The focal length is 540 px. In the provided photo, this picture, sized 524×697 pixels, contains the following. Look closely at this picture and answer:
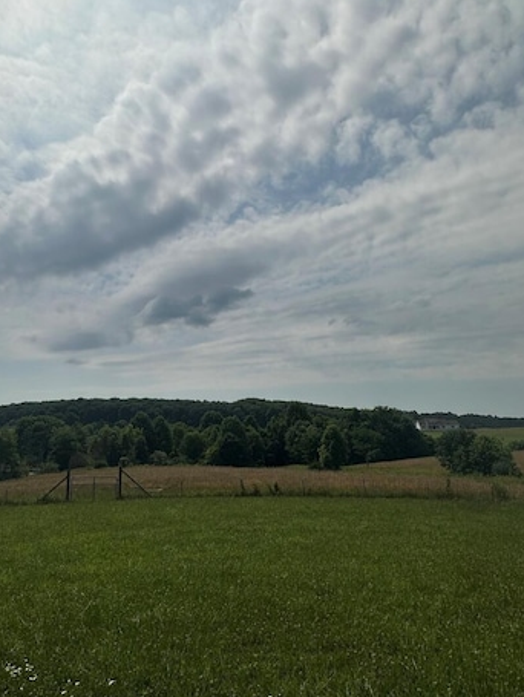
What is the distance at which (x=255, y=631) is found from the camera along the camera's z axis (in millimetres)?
11619

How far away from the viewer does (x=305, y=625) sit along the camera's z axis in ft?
39.8

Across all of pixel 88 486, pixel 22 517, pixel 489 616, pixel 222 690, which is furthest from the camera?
pixel 88 486

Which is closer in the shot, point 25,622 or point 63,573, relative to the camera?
point 25,622

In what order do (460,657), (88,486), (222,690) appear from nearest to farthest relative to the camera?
(222,690), (460,657), (88,486)

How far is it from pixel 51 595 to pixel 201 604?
393 centimetres

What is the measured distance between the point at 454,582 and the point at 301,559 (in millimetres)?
4818

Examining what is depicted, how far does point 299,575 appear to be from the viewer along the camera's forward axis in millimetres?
16784

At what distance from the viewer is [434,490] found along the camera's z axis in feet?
154

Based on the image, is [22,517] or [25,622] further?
[22,517]

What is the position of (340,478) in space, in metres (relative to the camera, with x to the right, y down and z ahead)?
(6.93, 12.39, 54.74)

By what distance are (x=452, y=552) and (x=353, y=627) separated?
10802 millimetres

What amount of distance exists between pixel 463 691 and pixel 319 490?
37.6 meters

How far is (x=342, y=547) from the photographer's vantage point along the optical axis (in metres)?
21.9

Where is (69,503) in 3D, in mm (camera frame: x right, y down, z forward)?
(-14718, 11654, 40727)

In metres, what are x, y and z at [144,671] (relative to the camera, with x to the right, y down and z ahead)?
(-2.01, 5.25, 9.33)

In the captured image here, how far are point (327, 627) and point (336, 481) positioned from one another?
40060 millimetres

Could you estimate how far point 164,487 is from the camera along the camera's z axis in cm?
5019

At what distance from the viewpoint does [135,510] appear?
34.2 meters

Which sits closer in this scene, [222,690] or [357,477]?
[222,690]

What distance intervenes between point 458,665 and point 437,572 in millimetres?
8113

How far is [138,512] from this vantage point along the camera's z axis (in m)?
33.4

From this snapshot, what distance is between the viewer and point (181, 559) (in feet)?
61.6
